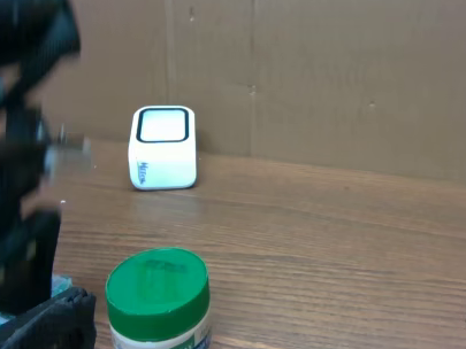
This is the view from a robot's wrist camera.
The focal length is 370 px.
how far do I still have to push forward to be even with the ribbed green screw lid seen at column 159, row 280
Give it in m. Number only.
0.122
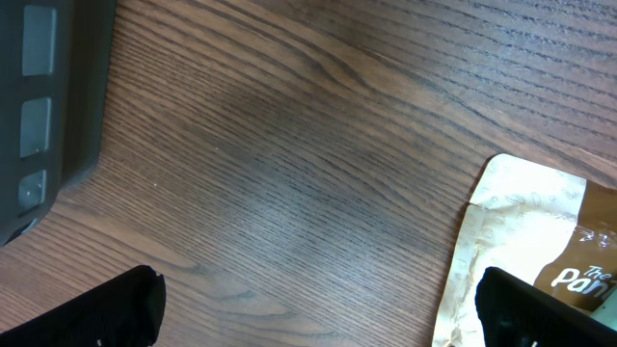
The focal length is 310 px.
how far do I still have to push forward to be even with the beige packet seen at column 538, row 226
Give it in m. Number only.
0.050
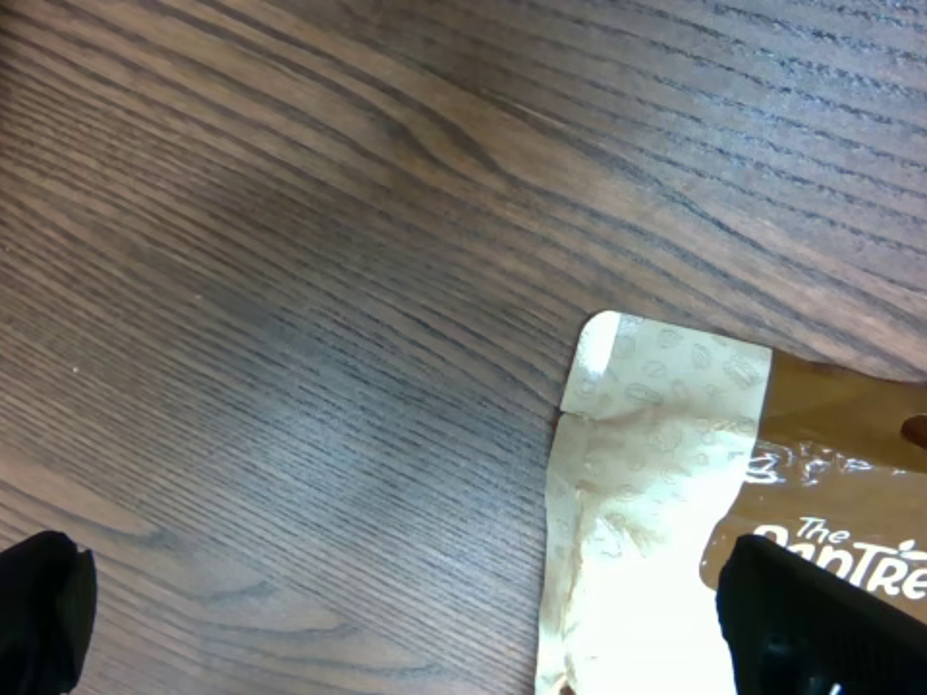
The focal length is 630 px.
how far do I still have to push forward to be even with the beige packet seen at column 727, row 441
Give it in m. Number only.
0.060
